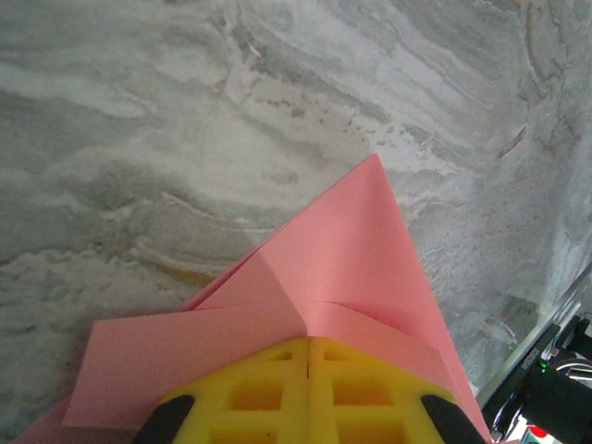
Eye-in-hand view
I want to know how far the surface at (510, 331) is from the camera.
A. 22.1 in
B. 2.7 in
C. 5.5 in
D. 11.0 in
D
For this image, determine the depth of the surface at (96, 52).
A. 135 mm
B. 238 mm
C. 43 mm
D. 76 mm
C
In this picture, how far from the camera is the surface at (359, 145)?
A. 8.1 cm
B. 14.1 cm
A
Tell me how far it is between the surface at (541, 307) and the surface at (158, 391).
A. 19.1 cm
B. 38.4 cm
B
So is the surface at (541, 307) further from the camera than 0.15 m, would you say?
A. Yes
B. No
A
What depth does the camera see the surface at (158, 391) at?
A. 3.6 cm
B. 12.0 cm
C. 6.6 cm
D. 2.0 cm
C
